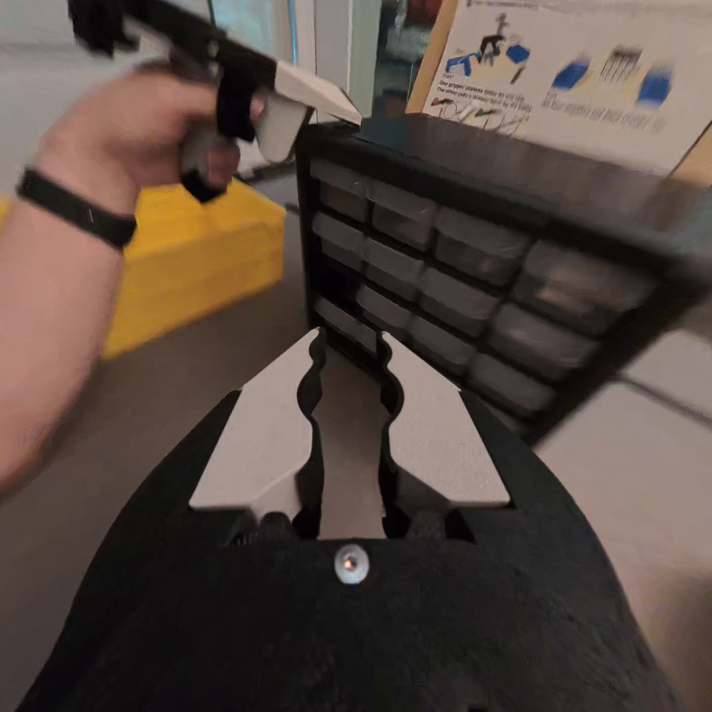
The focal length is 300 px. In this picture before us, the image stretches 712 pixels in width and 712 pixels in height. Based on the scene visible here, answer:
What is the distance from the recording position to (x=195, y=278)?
349mm

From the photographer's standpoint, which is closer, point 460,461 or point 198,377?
point 460,461

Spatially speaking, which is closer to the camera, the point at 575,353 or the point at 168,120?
the point at 575,353

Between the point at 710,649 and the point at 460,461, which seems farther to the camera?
the point at 710,649

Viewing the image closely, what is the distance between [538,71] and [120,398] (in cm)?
54.9

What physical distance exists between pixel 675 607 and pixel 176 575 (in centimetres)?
33.4

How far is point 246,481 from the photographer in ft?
0.222

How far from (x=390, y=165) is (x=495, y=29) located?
1.006 feet

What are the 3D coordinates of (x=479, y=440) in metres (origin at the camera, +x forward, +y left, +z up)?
(0.077, -0.032, -0.022)

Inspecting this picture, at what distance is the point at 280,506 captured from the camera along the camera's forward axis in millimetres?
67

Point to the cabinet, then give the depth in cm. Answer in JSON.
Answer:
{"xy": [601, 192], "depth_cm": 16.5}

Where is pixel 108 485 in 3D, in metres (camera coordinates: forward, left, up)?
(0.246, 0.204, -0.107)

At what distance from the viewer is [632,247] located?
0.128m

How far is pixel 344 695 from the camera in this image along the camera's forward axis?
3.8cm

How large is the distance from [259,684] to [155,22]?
0.950 feet

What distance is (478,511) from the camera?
6.2 centimetres

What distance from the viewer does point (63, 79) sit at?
178.9 centimetres

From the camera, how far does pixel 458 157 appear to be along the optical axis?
0.629 feet
